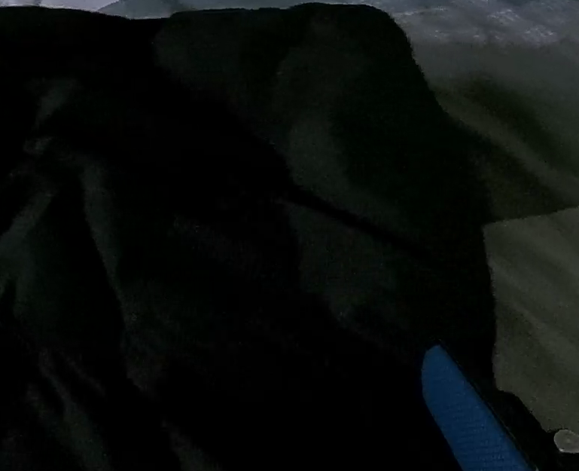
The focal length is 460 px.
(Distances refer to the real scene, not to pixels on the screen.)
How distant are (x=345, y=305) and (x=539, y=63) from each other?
0.32 metres

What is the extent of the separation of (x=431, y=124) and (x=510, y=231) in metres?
0.12

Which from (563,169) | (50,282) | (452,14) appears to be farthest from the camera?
(452,14)

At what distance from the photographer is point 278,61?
0.20m

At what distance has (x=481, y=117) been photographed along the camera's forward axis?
0.30m

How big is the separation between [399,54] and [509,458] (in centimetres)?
17.8

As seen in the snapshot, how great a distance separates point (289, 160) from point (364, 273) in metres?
0.06

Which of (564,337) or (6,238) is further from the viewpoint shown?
(564,337)

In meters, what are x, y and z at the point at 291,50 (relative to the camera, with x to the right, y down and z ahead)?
(0.002, -0.084, 0.201)

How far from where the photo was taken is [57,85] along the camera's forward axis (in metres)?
0.16

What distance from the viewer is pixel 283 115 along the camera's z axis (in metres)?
0.19

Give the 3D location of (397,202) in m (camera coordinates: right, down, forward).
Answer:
(0.038, -0.011, 0.158)

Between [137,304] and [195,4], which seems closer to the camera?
[137,304]

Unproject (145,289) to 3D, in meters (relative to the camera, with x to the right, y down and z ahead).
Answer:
(-0.042, 0.016, 0.132)

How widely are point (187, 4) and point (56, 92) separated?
0.24m

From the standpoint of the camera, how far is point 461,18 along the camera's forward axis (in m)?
0.35

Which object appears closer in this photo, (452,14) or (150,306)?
(150,306)

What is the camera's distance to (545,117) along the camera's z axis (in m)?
0.30

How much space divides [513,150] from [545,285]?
0.10m

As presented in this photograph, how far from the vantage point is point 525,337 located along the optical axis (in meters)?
0.24

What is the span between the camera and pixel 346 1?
354 mm

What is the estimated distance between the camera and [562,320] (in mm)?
241

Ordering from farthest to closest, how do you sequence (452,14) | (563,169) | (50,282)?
(452,14) > (563,169) > (50,282)
